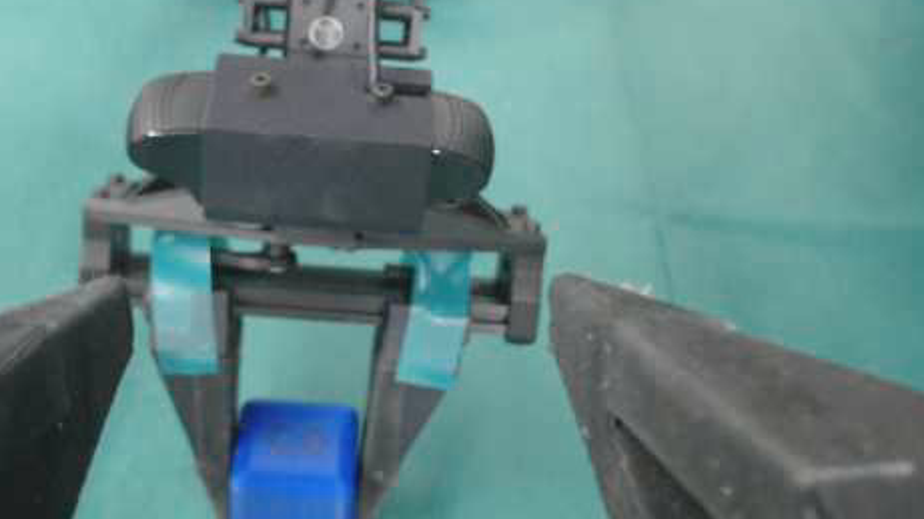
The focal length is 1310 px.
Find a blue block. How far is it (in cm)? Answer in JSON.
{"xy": [293, 479], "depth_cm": 39.4}
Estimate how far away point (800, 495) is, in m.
0.087
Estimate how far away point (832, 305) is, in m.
0.555
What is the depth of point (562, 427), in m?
0.492
